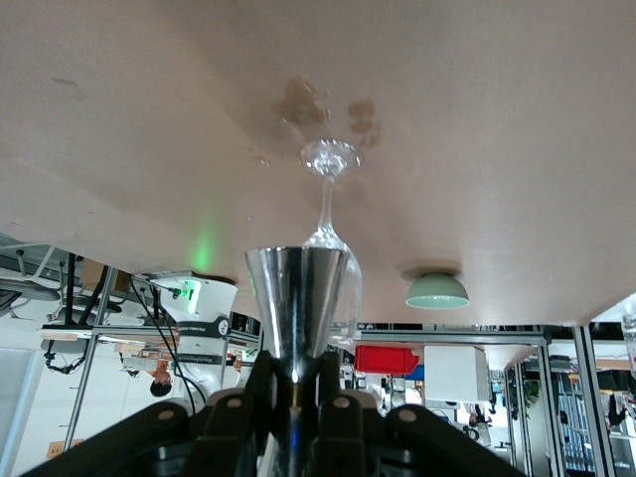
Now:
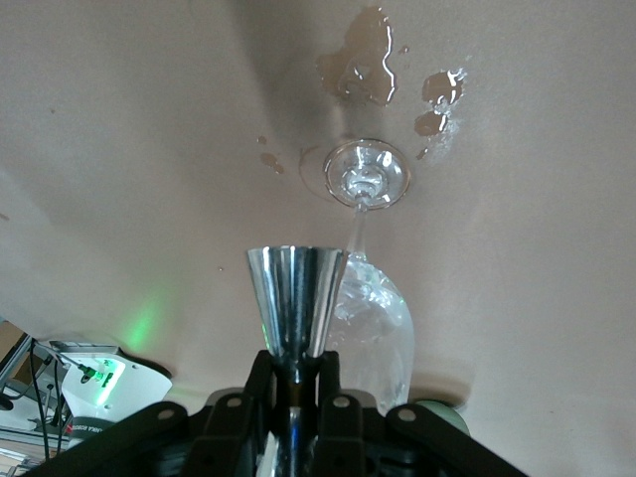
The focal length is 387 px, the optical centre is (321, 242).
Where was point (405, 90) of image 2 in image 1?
[336, 113]
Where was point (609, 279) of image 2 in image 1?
[531, 190]
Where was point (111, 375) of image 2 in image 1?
[192, 290]
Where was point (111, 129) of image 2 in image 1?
[148, 158]
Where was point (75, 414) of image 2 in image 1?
[176, 320]
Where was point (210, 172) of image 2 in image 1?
[221, 170]
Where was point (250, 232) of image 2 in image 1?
[261, 197]
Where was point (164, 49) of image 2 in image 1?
[169, 115]
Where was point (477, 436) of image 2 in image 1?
[481, 291]
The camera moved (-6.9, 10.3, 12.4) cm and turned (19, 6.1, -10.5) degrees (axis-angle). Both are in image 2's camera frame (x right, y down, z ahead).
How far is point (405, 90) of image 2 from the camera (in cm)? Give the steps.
Match in image 1: (336, 113)
Lens distortion: small
Without the rotation = (336, 113) rotated by (-19, -6.1, 10.5) degrees = (306, 246)
Parallax in y = 246 - 90 = 156 px
Pixels from centre = 246 - 242 = 4 px
Depth = (focal length · move down - pixels from centre · move ahead) / parallax = (387 · 10.3 - 4 · 12.4) / 156 = (3986.1 - 49.6) / 156 = 3936.5 / 156 = 25.2 cm
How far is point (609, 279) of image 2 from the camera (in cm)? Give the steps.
Match in image 1: (531, 190)
Lens distortion: small
Without the rotation = (531, 190) rotated by (-19, -6.1, 10.5) degrees = (479, 353)
Parallax in x = 479 - 609 = -130 px
Pixels from centre = 479 - 321 = 158 px
Depth = (focal length · move right - pixels from centre · move ahead) / parallax = (387 · (-6.9) - 158 · 12.4) / (-130) = (-2670.3 - 1959.2) / (-130) = -4629.5 / (-130) = 35.6 cm
